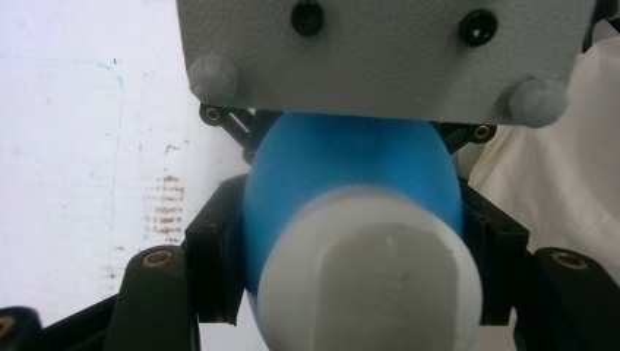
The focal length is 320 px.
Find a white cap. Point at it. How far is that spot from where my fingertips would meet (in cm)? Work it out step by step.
Where the fingertips would meet: at (337, 196), depth ≈ 11.4 cm
White cap: at (369, 287), depth ≈ 5.8 cm
Ahead = object depth − fingertip depth = 5.8 − 11.4 = -5.6 cm
Right of the fingertips ≈ 0.1 cm
Down from the fingertips ≈ 1.3 cm
Distance = √(ahead² + right² + down²) = √((-5.6)² + 0.1² + 1.3²) = 5.7 cm
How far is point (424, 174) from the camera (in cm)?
7.7
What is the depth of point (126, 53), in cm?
34.0
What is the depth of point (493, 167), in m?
0.411
